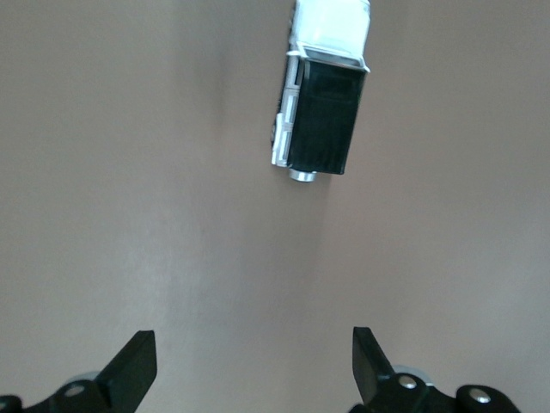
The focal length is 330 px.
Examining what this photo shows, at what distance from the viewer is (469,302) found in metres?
0.36

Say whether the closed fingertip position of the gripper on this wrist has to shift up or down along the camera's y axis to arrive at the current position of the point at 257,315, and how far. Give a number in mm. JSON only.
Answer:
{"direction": "down", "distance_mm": 39}

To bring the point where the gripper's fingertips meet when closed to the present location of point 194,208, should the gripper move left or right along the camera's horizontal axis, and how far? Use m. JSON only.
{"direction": "left", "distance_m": 0.058}

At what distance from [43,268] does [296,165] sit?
0.22 meters

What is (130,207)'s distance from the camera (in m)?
0.27

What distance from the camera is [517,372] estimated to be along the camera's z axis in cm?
40.8

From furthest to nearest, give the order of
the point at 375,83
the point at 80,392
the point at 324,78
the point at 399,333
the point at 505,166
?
the point at 399,333 → the point at 505,166 → the point at 375,83 → the point at 324,78 → the point at 80,392

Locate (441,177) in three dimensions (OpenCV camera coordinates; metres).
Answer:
(0.148, -0.029, 0.300)

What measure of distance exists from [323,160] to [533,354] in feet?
1.26

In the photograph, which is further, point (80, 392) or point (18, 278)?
point (18, 278)

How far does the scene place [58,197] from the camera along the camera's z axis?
0.834ft

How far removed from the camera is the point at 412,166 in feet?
0.96

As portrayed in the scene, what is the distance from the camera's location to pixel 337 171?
242 mm

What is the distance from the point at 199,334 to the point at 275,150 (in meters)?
0.19

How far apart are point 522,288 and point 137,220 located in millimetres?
401

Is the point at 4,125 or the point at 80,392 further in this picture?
the point at 4,125

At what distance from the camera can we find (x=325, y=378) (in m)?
0.36

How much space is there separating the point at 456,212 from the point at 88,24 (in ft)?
1.10

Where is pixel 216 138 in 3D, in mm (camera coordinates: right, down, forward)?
(-47, -56, 257)

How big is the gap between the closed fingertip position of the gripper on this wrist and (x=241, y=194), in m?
0.14

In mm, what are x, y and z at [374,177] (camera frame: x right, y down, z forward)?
(84, -28, 289)

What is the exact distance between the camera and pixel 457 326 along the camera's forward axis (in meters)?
0.37

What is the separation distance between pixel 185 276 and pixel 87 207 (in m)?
0.10

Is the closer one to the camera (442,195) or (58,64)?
(58,64)

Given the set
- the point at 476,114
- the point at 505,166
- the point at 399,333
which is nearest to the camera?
the point at 476,114

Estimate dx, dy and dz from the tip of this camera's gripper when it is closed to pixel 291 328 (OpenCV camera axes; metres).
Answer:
(0.024, 0.055, 0.167)

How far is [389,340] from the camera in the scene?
35.7cm
